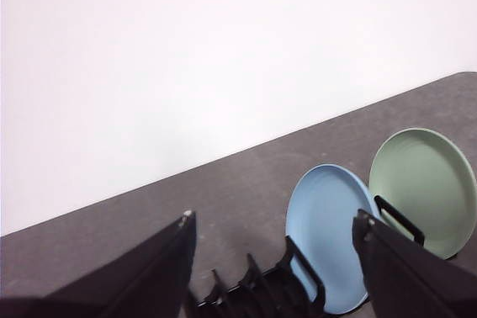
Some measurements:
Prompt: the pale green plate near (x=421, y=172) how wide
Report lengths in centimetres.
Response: It's about 18.2 cm across.

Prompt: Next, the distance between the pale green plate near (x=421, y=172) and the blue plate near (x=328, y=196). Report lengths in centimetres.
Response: Straight line: 15.3 cm.

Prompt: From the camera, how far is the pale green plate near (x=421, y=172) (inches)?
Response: It's roughly 23.4 in from the lens.

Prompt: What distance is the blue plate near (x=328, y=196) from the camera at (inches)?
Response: It's 22.5 in away.

